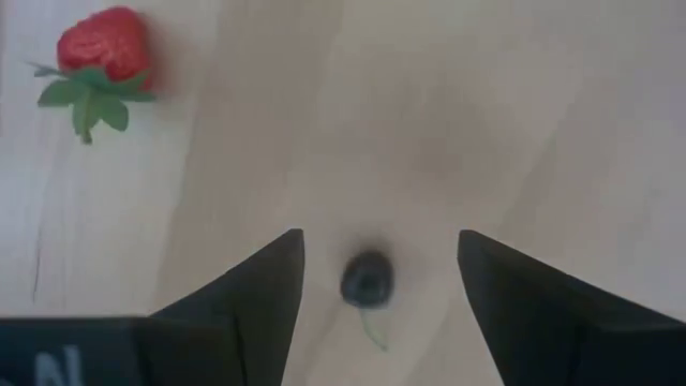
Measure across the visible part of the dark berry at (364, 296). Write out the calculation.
Physical size ~ 2.3 cm
Endpoints: (340, 294), (389, 300)
Size in the image = sqrt((389 - 340)**2 + (300 - 294)**2) = 49 px
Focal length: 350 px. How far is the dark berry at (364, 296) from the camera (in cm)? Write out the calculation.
Distance = focal length * physical size / size in the image = 350 * 2.3 / 49 = 16.4 cm
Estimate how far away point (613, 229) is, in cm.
14.3
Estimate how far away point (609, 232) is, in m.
0.143
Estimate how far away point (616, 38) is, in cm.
12.3
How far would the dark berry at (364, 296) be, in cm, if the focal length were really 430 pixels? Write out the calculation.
Distance = focal length * physical size / size in the image = 430 * 2.3 / 49 = 20.2 cm
